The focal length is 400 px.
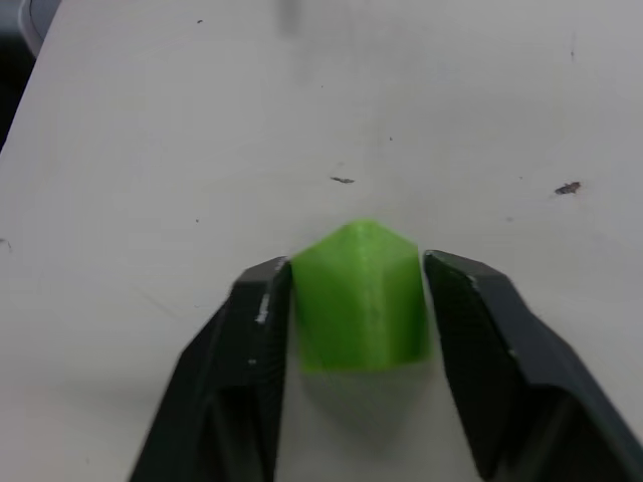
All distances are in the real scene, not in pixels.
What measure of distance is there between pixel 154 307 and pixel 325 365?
0.161ft

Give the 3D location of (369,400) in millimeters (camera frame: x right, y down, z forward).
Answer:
(11, 38, 92)

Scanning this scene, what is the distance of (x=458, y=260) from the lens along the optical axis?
0.087 m

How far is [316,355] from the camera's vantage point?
8.9 cm

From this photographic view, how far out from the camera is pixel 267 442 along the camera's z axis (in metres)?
0.066

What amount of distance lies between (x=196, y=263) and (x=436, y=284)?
6.2 centimetres

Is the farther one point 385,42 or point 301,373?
point 385,42

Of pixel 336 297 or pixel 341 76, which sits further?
pixel 341 76

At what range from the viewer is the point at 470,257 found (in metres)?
0.102

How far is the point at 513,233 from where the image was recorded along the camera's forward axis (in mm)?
104

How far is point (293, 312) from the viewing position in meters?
0.096

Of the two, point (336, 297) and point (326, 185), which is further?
point (326, 185)

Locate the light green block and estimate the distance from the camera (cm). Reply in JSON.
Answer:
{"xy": [360, 298], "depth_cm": 7.9}

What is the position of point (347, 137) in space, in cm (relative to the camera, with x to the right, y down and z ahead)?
(0.8, -2.9, 11.5)

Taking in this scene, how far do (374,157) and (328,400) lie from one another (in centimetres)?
6.6

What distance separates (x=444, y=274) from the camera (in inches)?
3.29

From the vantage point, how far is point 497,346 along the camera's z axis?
6.2 centimetres
